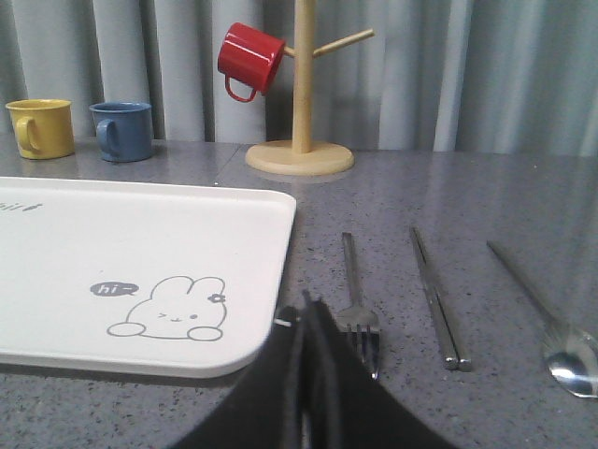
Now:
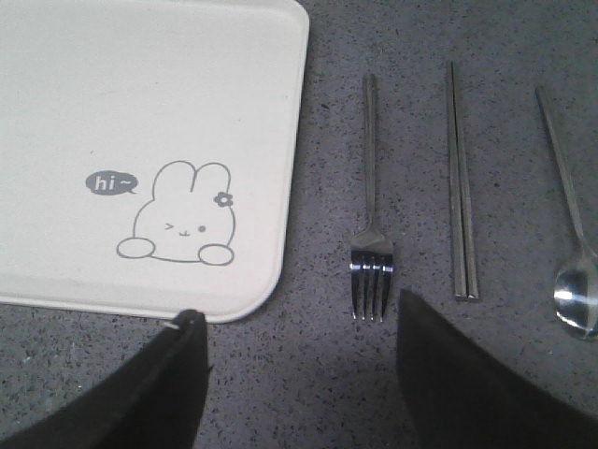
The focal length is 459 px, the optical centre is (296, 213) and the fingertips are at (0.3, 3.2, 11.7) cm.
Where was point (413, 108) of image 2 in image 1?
[385, 251]
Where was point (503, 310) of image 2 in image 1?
[498, 377]
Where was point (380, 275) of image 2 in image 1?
[368, 338]
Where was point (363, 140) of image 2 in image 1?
[345, 267]
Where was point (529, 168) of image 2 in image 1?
[495, 284]
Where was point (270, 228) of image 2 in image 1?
[259, 315]
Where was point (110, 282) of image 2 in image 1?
[95, 352]
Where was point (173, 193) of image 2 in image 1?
[170, 295]
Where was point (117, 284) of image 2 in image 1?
[101, 354]
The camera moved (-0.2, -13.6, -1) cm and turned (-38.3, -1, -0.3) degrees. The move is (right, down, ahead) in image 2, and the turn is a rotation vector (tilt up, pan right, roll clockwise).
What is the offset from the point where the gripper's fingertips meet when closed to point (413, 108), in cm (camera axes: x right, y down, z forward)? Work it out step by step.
Same point in image 1: (385, 251)
Lens distortion: small
Without the rotation = (385, 251) rotated by (38.3, 1, 0.3) degrees = (413, -91)
Parallax in y = -91 - 108 = -199 px
Pixels from centre = -91 - 213 = -304 px
Depth = (focal length * move down - pixels from centre * move ahead) / parallax = (459 * (-13.6) - (-304) * (-1)) / (-199) = (-6242.4 - 304) / (-199) = -6546.4 / (-199) = 32.9 cm
Right of the camera = (x - centre x) * depth / focal length = (413 - 296) * 32.9 / 459 = 8.4 cm
Down from the camera = (y - centre y) * depth / focal length = (108 - 213) * 32.9 / 459 = -7.5 cm
Offset = (right, down, depth) - fingertips = (8.4, -7.5, 32.9) - (0.3, 3.2, 11.7) = (8.1, -10.7, 21.2) cm
Would the fingertips close on that exact spot? no
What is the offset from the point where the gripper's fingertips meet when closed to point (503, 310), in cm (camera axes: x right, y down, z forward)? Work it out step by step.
Same point in image 1: (498, 377)
Lens distortion: small
Without the rotation = (498, 377) rotated by (38.3, 1, 0.3) degrees = (506, 59)
Parallax in y = 59 - 310 = -251 px
Pixels from centre = 59 - 213 = -154 px
Depth = (focal length * move down - pixels from centre * move ahead) / parallax = (459 * (-13.6) - (-154) * (-1)) / (-251) = (-6242.4 - 154) / (-251) = -6396.4 / (-251) = 25.5 cm
Right of the camera = (x - centre x) * depth / focal length = (503 - 296) * 25.5 / 459 = 11.5 cm
Down from the camera = (y - centre y) * depth / focal length = (310 - 213) * 25.5 / 459 = 5.4 cm
Offset = (right, down, depth) - fingertips = (11.5, 5.4, 25.5) - (0.3, 3.2, 11.7) = (11.2, 2.2, 13.8) cm
Would the fingertips close on that exact spot? no
